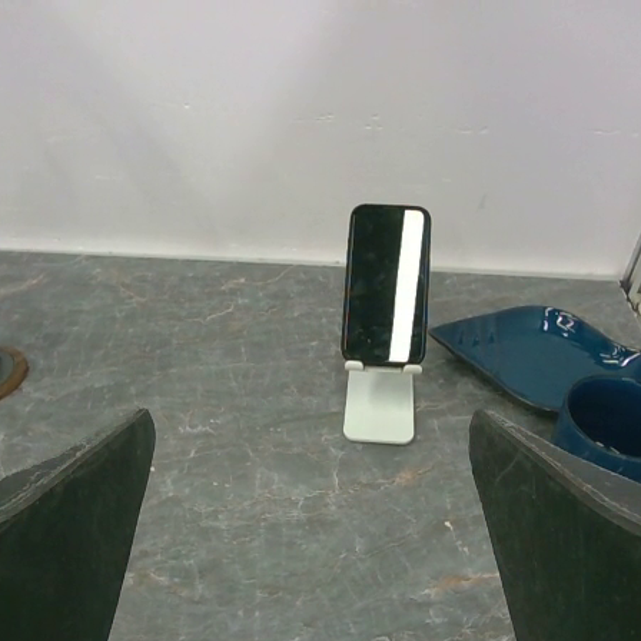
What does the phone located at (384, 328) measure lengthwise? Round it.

15 centimeters

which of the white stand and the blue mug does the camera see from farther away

the white stand

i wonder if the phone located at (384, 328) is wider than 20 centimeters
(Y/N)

N

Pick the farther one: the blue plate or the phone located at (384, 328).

the blue plate

